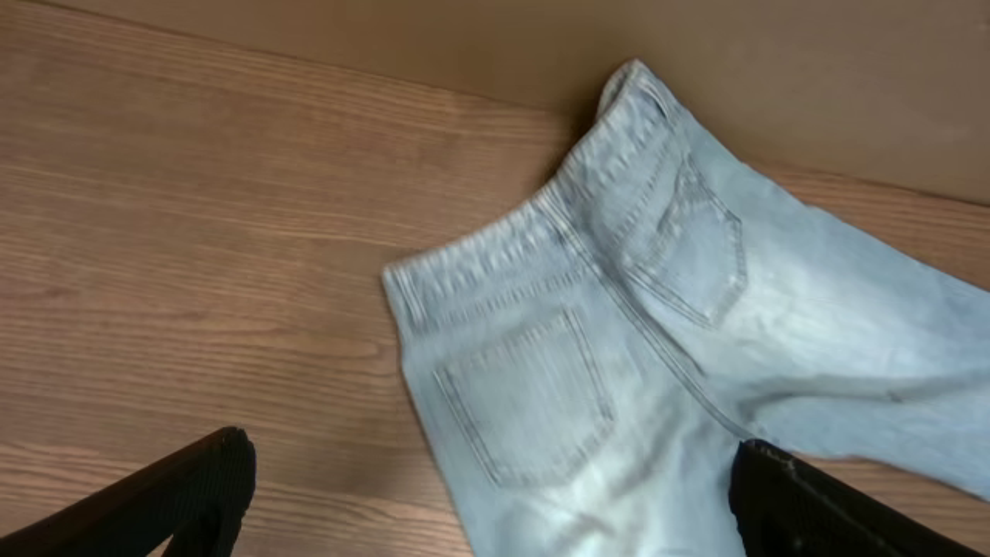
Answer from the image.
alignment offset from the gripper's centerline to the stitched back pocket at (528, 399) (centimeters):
right 2.7, down 21.5
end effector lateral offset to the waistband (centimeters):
right 6.2
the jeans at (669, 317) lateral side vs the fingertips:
right
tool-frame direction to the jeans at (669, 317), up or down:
down
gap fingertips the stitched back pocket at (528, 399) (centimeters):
35.3
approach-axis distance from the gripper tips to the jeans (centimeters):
33.7
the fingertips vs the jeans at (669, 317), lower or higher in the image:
lower
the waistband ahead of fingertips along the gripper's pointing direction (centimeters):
39.4
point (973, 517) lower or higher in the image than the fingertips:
lower
